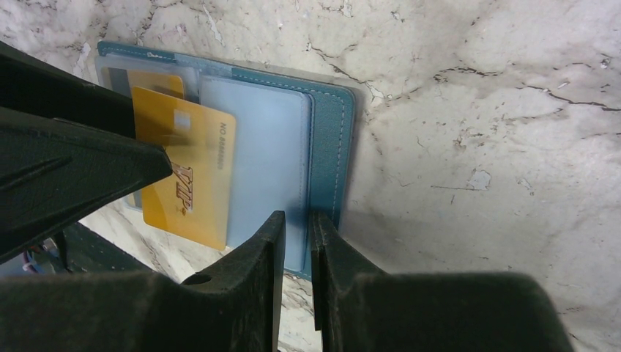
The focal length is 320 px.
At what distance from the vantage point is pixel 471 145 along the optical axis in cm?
11.0

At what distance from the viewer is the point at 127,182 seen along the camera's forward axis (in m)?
0.131

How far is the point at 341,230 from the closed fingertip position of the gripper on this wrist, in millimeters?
22

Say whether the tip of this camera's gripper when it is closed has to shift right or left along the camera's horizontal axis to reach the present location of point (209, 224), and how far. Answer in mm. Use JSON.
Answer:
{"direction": "left", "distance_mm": 51}

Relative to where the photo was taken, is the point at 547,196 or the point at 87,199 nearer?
the point at 547,196

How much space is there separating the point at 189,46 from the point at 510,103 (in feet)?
0.462

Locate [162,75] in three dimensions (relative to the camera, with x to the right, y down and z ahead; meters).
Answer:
(-0.074, -0.051, 0.156)

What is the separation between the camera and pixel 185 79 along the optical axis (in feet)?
0.499

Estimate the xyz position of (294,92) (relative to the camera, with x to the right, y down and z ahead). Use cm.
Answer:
(-0.8, -3.5, 12.9)

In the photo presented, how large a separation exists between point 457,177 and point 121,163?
0.426ft

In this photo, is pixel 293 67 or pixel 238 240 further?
pixel 238 240

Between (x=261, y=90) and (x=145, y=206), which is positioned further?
(x=145, y=206)

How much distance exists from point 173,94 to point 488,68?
13.6cm

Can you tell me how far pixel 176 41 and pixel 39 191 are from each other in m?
0.090

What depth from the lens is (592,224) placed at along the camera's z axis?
0.331 feet

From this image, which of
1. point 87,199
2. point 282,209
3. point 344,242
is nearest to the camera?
point 344,242

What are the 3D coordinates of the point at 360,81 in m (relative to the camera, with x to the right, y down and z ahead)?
(0.018, -0.037, 0.120)

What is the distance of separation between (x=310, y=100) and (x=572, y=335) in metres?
0.133

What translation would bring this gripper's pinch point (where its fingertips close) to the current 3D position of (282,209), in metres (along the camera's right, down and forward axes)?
(-0.008, -0.003, 0.006)

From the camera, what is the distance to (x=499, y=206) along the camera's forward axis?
0.113m

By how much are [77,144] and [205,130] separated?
52 millimetres

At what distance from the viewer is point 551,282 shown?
0.373ft

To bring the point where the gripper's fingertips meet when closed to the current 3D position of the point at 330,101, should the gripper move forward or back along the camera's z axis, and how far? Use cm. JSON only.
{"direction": "back", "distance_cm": 2.5}

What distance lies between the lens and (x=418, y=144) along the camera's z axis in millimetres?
119

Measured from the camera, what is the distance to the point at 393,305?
0.105 ft

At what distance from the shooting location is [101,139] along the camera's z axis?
11.8 centimetres

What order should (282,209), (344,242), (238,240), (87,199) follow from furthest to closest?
(238,240) → (282,209) → (87,199) → (344,242)
